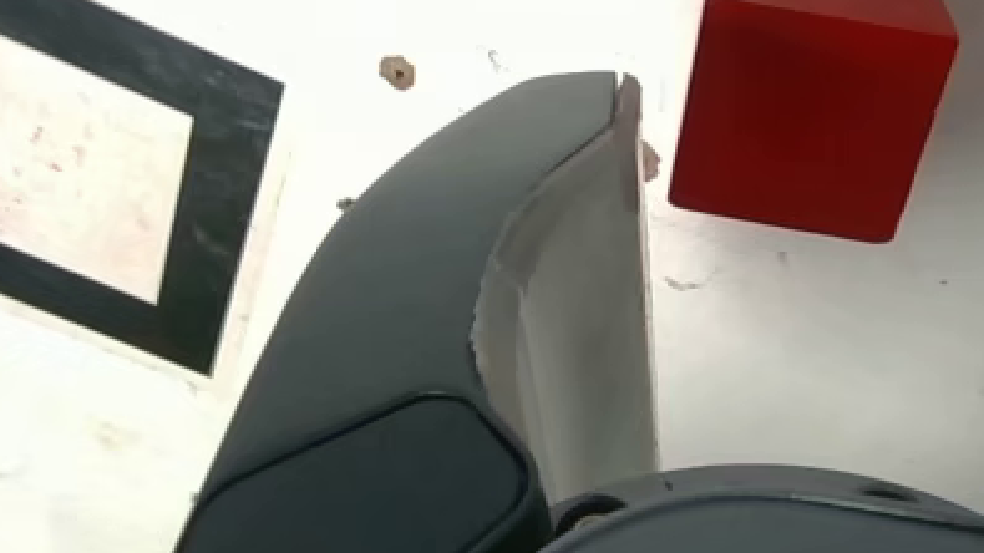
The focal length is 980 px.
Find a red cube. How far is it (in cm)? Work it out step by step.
Location: (810, 83)
Edge pixels: (693, 64), (938, 109)
Apparent span = √((938 − 693)² + (109 − 64)²) = 249 px
Actual span ≈ 4.0 cm
Distance from the camera = focal length × actual span ÷ apparent span = 980 × 4.0 ÷ 249 = 15.7 cm
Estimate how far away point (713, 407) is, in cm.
24.5
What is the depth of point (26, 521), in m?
0.30
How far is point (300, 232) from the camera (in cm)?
23.4
